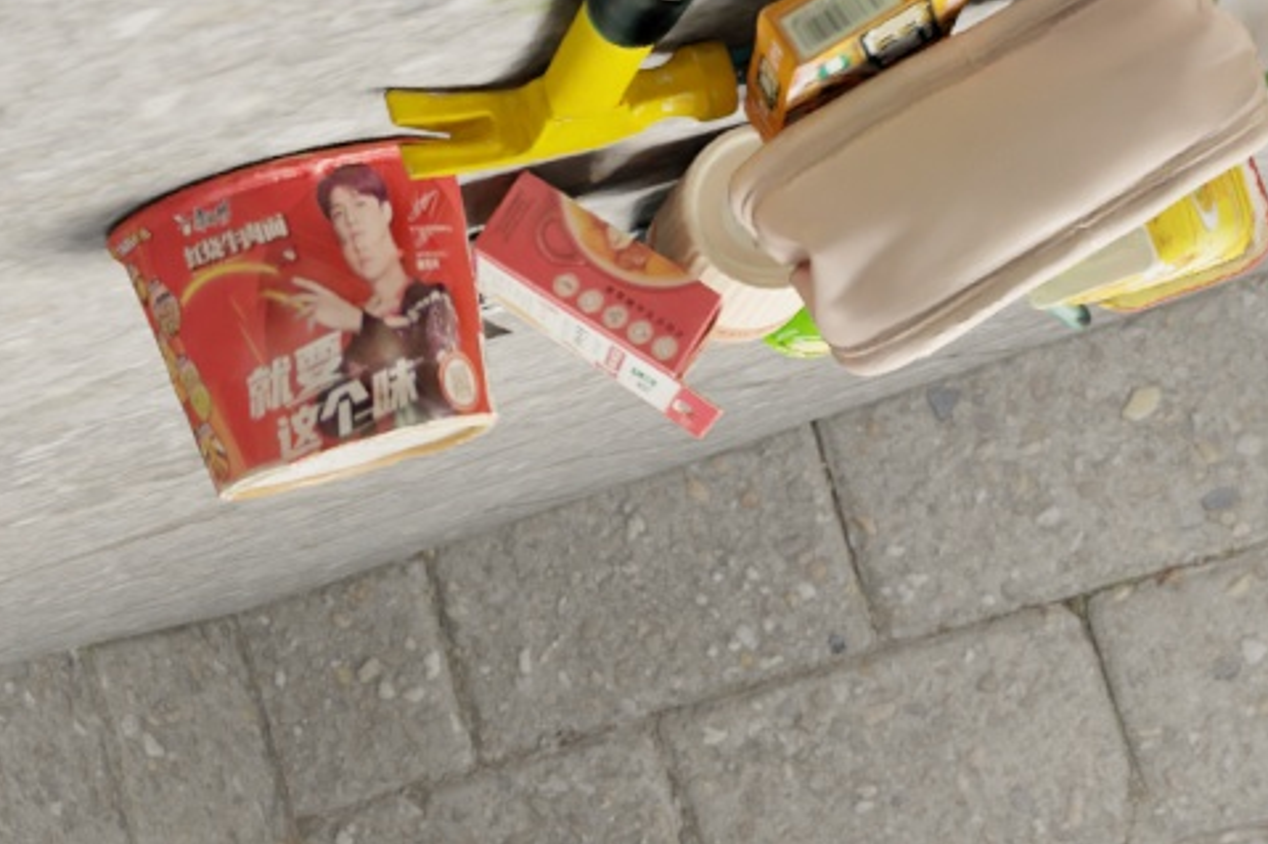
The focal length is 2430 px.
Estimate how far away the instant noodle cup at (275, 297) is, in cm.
92.5
